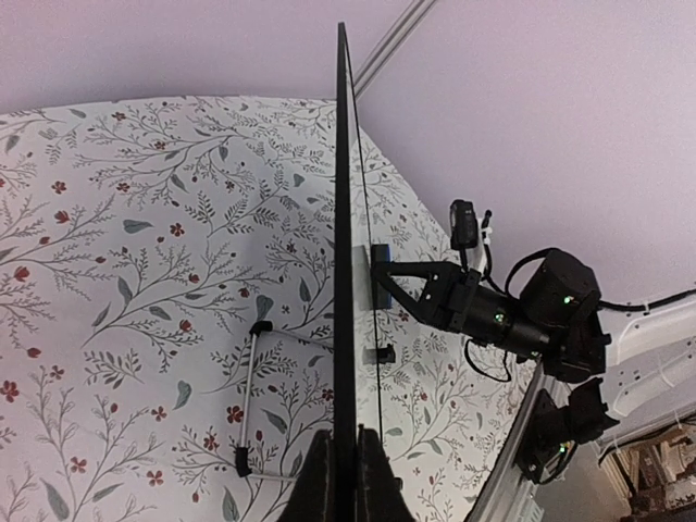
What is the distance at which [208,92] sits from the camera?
544 mm

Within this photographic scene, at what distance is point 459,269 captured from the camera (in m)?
0.365

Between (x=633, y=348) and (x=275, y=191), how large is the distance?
50.0cm

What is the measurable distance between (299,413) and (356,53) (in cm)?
68.2

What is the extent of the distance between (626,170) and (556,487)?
566 mm

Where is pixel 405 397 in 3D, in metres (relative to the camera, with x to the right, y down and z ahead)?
(0.073, 0.171, 0.423)

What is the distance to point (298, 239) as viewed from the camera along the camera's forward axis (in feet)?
1.536

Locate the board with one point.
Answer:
(344, 272)

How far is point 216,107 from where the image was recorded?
523 millimetres

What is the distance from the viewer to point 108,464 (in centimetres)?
21.3

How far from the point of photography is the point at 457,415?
0.453 m

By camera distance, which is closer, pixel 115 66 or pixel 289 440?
pixel 289 440

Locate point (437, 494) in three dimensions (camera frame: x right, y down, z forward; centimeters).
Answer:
(10.9, 27.9, 36.4)

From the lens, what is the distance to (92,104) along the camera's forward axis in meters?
0.381

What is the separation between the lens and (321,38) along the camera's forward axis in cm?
59.2

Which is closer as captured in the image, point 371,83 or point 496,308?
point 496,308

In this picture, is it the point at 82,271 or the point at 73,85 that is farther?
the point at 73,85

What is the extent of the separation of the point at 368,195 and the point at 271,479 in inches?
18.19
